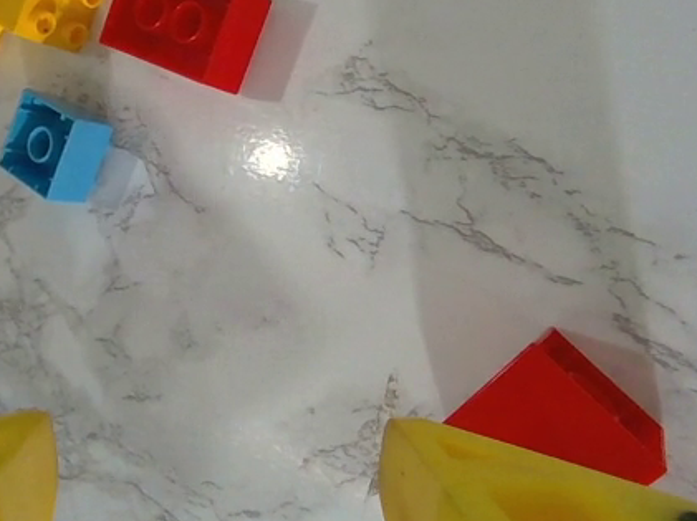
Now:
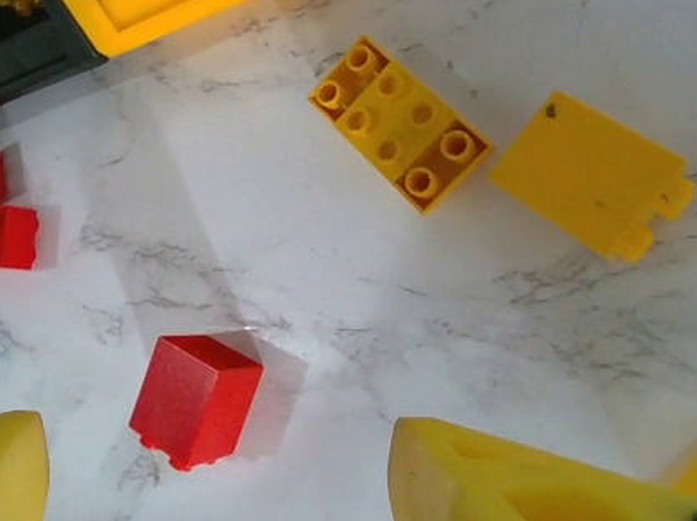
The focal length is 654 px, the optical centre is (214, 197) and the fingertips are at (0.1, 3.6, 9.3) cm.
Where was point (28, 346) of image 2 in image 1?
[197, 204]
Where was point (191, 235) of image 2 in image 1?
[581, 152]
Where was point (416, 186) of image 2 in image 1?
out of view
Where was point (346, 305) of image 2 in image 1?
out of view
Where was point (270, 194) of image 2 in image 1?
out of view
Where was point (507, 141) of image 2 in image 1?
out of view
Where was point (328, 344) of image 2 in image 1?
out of view
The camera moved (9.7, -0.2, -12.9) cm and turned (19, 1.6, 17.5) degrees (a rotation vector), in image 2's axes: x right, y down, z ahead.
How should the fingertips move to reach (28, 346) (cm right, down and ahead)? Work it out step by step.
In image 1: (197, 204)
Lens distortion: small
With the camera's turn undone = (197, 204) rotated by (-19, -1.6, -17.5) degrees = (215, 435)
Parallax in x = 215 − 28 = 187 px
Pixels from centre = 215 − 214 = 1 px
Depth = (focal length × move right − pixels from centre × move ahead) ÷ parallax = (654 × 9.7 − 1 × (-12.9)) ÷ 187 = (6343.8 − (-12.9)) ÷ 187 = 6356.7 ÷ 187 = 34.0 cm
Right of the camera = (x − centre x) × depth ÷ focal length = (28 − 214) × 34.0 ÷ 654 = -9.7 cm
Down from the camera = (y − centre y) × depth ÷ focal length = (346 − 197) × 34.0 ÷ 654 = 7.7 cm
Offset = (right, down, depth) − fingertips = (-9.7, 7.7, 34.0) − (0.1, 3.6, 9.3) = (-9.8, 4.1, 24.7) cm
Between the fingers? no
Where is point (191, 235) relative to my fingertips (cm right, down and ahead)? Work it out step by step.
In image 1: (581, 152)
Lens distortion: small
With the camera's turn undone = (581, 152) rotated by (-19, -1.6, -17.5) degrees = (562, 261)
Parallax in x = 562 − 191 = 371 px
Pixels from centre = 562 − 214 = 348 px
Depth = (focal length × move right − pixels from centre × move ahead) ÷ parallax = (654 × 9.7 − 348 × (-12.9)) ÷ 371 = (6343.8 − (-4489.2)) ÷ 371 = 10833 ÷ 371 = 29.2 cm
Right of the camera = (x − centre x) × depth ÷ focal length = (191 − 214) × 29.2 ÷ 654 = -1.0 cm
Down from the camera = (y − centre y) × depth ÷ focal length = (235 − 197) × 29.2 ÷ 654 = 1.7 cm
Offset = (right, down, depth) − fingertips = (-1.0, 1.7, 29.2) − (0.1, 3.6, 9.3) = (-1.1, -1.9, 19.9) cm
Between the fingers? no
